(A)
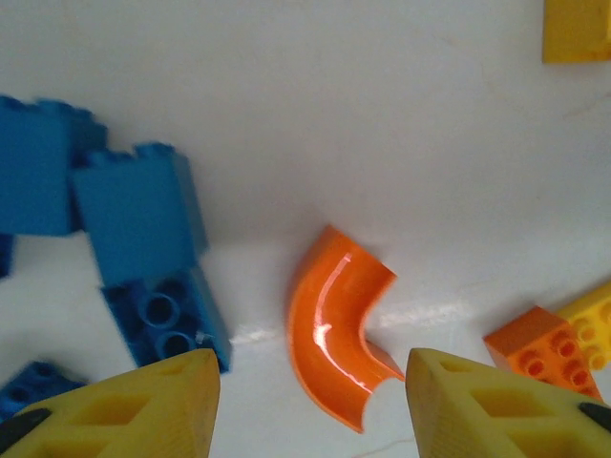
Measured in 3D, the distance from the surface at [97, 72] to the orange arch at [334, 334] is 138 mm.
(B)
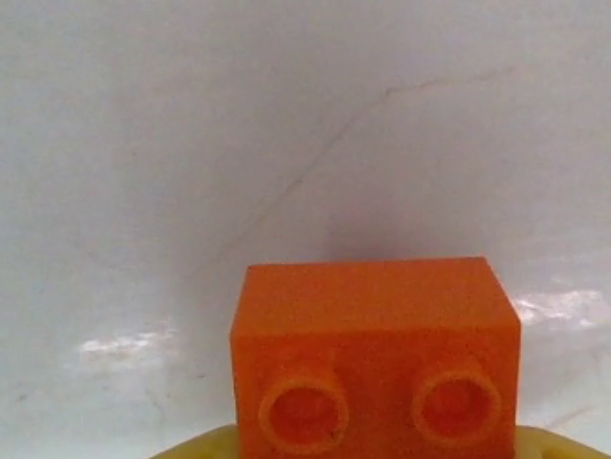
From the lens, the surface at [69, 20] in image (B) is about 103 mm away.
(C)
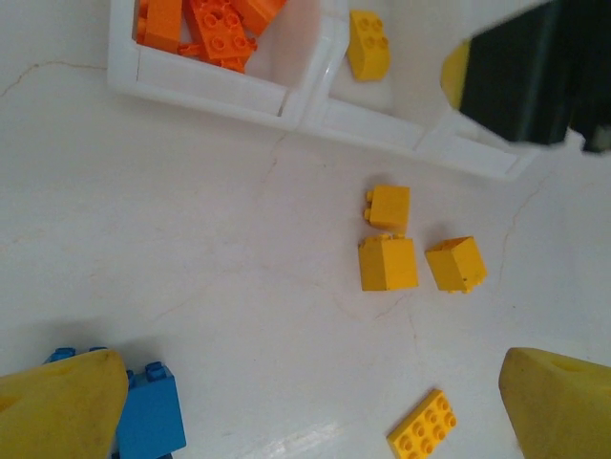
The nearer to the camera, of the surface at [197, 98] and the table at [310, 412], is the surface at [197, 98].
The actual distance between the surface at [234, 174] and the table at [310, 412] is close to 179 mm.
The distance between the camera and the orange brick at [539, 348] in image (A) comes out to 163 mm.
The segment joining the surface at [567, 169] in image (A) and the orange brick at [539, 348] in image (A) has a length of 82 mm.
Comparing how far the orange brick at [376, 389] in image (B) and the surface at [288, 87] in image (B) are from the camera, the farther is the surface at [288, 87] in image (B).
